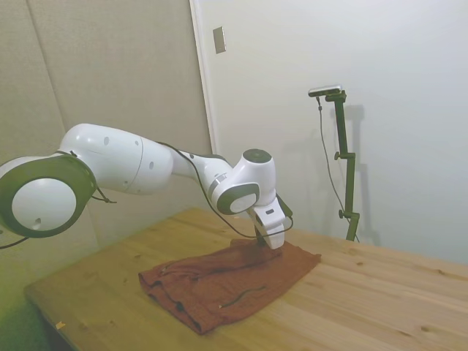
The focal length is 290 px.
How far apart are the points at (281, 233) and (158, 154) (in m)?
0.39
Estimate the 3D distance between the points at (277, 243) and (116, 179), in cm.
44.7
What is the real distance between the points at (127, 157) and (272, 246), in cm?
44.3
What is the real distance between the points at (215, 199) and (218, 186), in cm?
3.1
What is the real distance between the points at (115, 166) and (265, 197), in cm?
37.8
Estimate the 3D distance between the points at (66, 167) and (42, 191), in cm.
4.8
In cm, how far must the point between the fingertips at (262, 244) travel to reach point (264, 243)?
1.7
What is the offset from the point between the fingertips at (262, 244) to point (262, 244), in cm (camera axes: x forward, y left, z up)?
-1.9, 0.4, 0.4
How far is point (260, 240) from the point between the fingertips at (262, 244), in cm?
4.2
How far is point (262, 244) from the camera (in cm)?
88.5
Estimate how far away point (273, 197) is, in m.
0.74
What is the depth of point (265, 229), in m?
0.73
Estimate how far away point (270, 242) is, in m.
0.74
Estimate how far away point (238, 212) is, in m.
0.68
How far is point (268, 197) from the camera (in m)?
0.73
